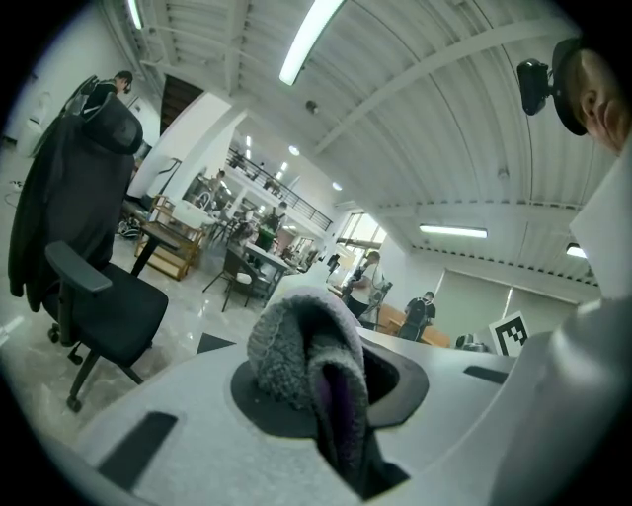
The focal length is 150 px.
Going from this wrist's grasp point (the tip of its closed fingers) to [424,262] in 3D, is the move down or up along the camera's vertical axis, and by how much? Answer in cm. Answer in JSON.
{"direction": "down", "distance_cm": 20.5}

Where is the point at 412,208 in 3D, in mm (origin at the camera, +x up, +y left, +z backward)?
(899, -1777, -2626)

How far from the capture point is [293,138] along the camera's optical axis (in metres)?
2.241

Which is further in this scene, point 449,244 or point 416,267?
point 416,267

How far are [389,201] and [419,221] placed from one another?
81.9cm

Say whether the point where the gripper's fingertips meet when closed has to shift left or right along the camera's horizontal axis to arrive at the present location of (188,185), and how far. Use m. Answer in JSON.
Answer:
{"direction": "left", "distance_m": 2.135}

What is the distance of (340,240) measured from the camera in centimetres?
523.8

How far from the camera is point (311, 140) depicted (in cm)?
237.2

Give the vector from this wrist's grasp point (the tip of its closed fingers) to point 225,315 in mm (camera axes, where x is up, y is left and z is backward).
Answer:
(-663, 1116, -1368)

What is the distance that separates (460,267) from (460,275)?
0.240 meters

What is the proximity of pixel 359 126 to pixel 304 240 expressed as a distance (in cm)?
404.1

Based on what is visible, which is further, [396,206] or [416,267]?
[416,267]

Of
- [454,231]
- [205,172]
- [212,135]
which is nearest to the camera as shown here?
[212,135]

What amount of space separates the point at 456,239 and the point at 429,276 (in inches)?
54.22

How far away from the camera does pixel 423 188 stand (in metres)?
2.105

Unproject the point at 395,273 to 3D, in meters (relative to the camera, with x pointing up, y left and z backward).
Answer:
(-0.629, -2.347, -4.485)

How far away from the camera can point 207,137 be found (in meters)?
1.616

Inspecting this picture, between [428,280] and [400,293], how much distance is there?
0.882 metres

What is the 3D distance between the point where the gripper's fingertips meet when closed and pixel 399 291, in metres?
4.783

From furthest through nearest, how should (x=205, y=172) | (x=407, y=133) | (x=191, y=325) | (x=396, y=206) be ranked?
(x=205, y=172), (x=396, y=206), (x=407, y=133), (x=191, y=325)

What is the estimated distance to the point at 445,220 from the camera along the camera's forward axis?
7.911 feet

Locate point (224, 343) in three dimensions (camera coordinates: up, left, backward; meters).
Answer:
(-0.207, 0.224, -0.279)

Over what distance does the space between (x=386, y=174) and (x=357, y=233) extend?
3.067 metres

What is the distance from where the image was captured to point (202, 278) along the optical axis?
185.4 cm

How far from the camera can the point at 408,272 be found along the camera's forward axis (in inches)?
164.69

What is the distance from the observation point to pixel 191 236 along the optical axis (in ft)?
5.508

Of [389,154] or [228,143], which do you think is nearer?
[389,154]
